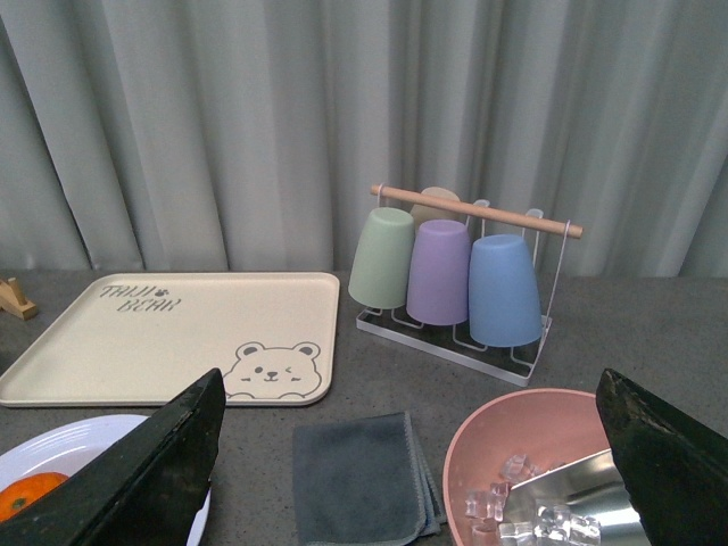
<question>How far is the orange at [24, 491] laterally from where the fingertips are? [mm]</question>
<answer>273 to the left</answer>
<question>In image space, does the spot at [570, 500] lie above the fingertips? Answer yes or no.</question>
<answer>no</answer>
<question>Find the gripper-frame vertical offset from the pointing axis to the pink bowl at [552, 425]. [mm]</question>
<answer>234 down</answer>
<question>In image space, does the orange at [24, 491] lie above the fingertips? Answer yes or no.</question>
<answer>no</answer>
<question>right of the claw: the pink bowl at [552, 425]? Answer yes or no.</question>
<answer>yes</answer>
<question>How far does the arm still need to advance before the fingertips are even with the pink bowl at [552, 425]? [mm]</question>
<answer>196</answer>
